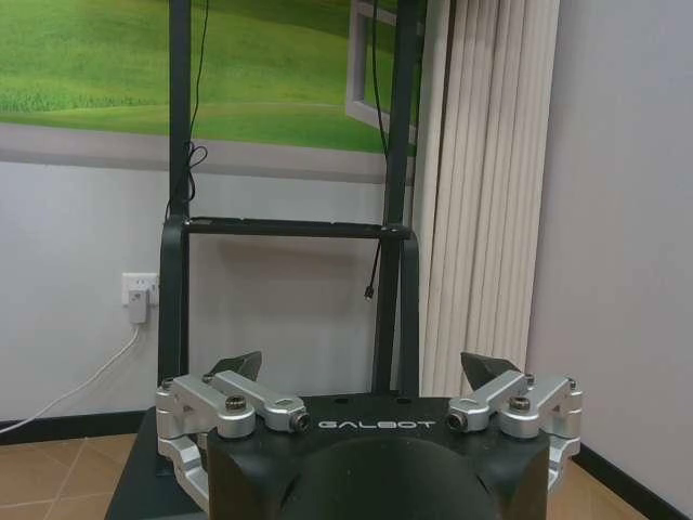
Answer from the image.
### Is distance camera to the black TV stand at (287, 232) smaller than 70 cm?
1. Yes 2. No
2

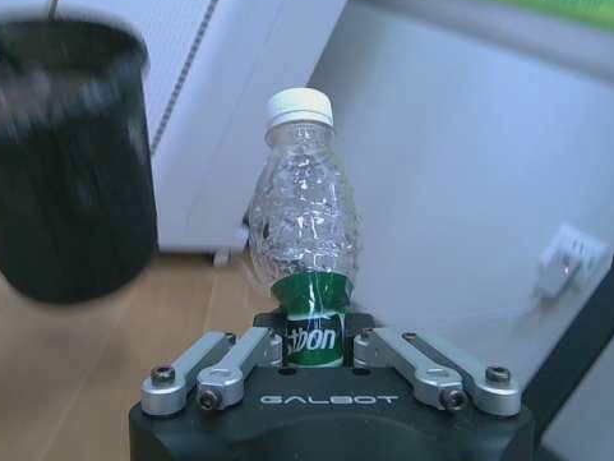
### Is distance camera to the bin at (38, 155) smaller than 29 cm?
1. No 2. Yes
1

